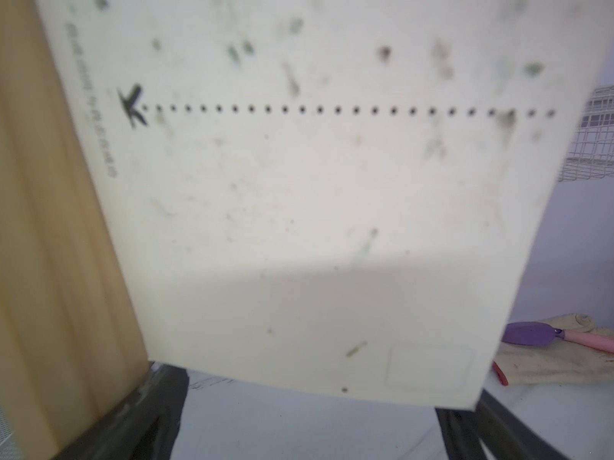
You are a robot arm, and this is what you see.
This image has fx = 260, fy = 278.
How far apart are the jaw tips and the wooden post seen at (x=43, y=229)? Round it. Around 9 cm to the wooden post seen at (x=43, y=229).
